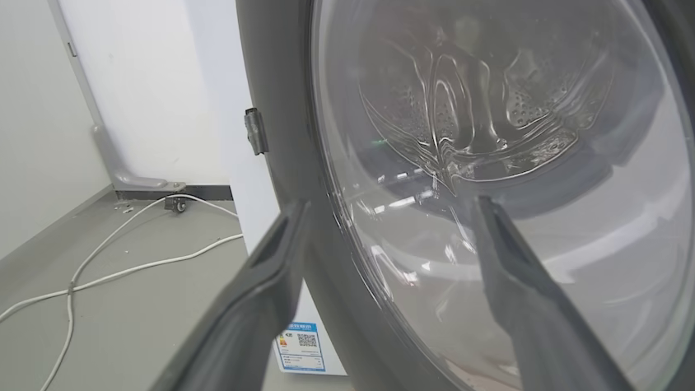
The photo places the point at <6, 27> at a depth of 0.962 meters.
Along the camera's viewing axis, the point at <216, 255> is 1.036 meters out.
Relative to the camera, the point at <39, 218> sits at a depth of 1.079 meters.
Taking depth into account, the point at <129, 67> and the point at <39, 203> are 0.404 meters apart.
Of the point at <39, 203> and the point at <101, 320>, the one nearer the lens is the point at <101, 320>.
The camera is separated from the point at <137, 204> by 1.307 meters.
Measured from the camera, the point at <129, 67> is 1.119 meters away.
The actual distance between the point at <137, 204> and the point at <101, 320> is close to 0.493 meters.
